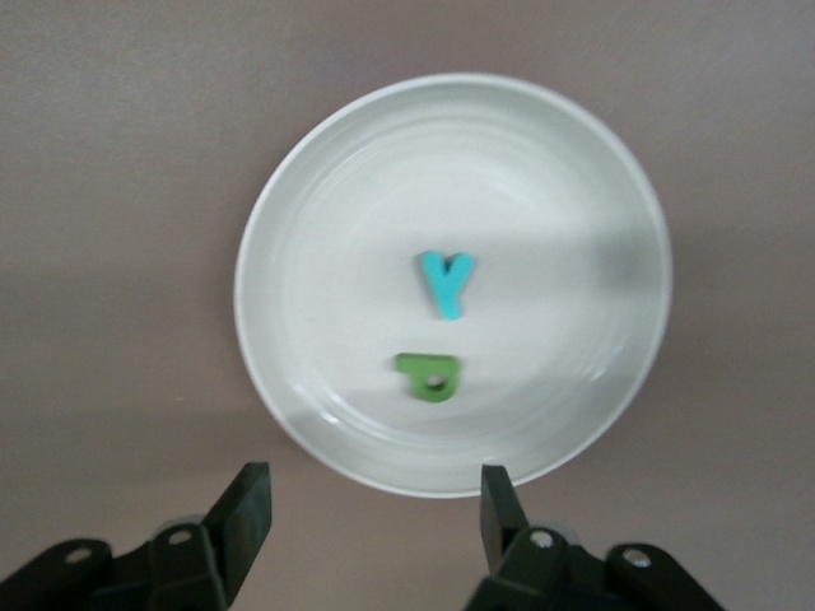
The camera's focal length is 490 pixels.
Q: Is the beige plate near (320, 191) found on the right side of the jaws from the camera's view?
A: no
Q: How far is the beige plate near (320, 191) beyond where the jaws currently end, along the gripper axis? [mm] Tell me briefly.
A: Roughly 69 mm.
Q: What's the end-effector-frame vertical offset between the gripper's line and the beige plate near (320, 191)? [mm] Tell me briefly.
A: Looks like 104 mm up.
